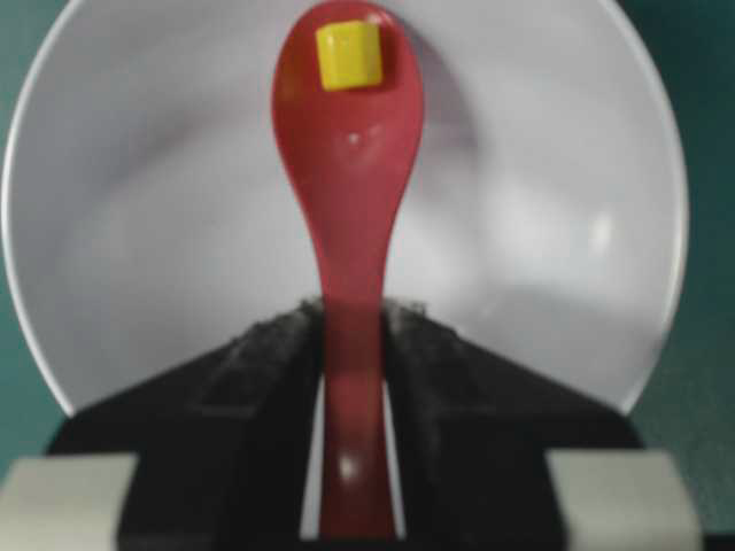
How far is pixel (97, 192) from me, looking through this camera? Measure in cm. No need to be exact. Say it as you would aloud.
nineteen centimetres
How far apart, point to point, are pixel (51, 340) and the red spoon at (349, 172)? Measure in cm. No need to be exact. Say it as you would aloud.
eight centimetres
What depth does the camera see the red spoon at (349, 172) at? Measure in cm. No need to be exact. Say it as you would aloud.
seventeen centimetres
